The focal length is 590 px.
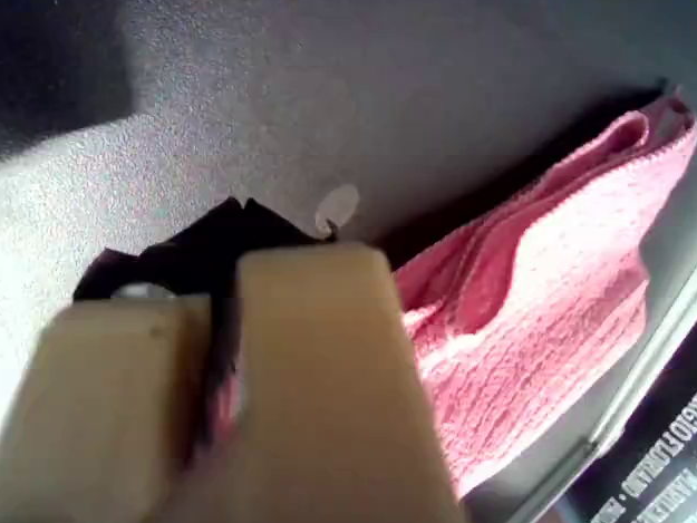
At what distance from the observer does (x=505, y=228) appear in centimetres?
16.0

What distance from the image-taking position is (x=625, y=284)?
26.1 centimetres

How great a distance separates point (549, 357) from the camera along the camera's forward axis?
228 millimetres

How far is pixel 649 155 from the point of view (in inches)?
7.29
